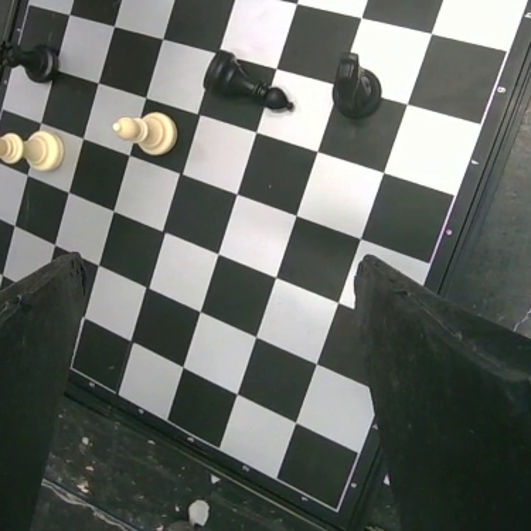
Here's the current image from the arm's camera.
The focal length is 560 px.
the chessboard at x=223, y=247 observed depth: 31 centimeters
